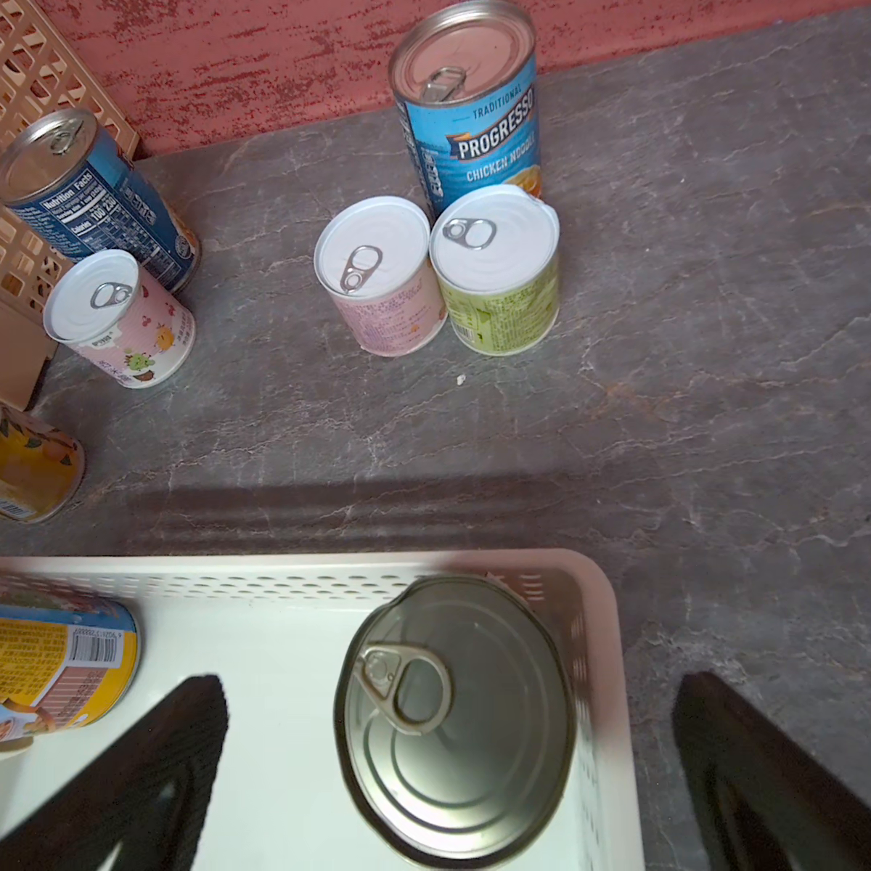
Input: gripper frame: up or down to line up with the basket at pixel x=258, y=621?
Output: Shift down.
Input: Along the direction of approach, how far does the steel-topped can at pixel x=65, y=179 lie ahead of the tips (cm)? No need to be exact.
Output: That'd be 29 cm.
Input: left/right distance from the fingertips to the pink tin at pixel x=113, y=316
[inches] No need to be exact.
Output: Around 9 in left.
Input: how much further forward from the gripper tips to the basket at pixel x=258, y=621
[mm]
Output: About 143 mm along the axis.
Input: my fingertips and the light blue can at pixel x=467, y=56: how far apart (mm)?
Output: Approximately 311 mm.
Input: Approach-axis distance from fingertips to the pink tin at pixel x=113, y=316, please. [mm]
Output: 264 mm from the fingertips.
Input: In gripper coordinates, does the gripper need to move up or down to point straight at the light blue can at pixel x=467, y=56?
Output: It's up.
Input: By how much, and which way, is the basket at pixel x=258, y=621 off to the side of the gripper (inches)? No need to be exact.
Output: It comes to 4 in left.
